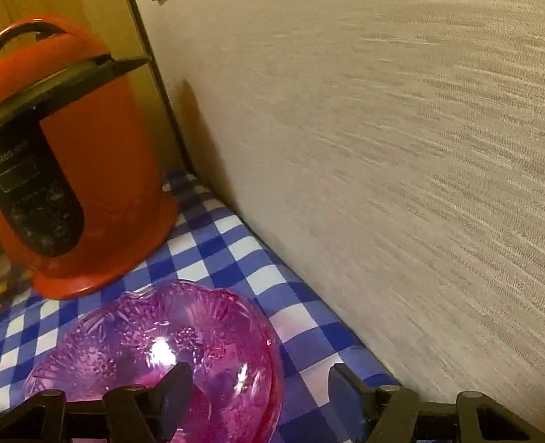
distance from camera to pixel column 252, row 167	12.0 inches
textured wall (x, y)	column 463, row 184
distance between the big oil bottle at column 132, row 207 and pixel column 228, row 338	no big oil bottle visible
